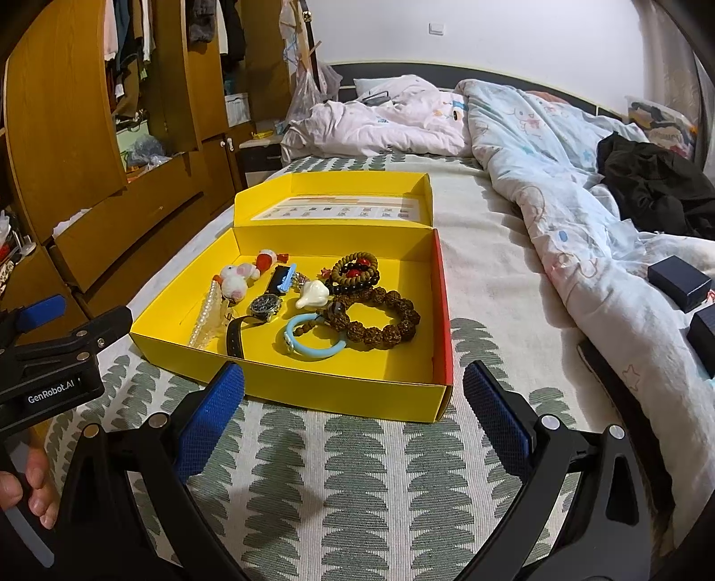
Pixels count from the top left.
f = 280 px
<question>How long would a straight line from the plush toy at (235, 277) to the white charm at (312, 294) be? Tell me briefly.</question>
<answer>approx 11.5 cm</answer>
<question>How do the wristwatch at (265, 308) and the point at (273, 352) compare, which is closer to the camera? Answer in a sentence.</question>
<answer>That's the point at (273, 352).</answer>
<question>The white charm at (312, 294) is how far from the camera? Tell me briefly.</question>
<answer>Roughly 29.5 cm.</answer>
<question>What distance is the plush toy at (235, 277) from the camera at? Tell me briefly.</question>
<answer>Close to 33.2 cm.</answer>
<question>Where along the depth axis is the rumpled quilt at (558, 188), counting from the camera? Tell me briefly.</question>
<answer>39.6 cm or so.</answer>
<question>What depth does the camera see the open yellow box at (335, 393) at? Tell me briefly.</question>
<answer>Roughly 19.3 cm.</answer>
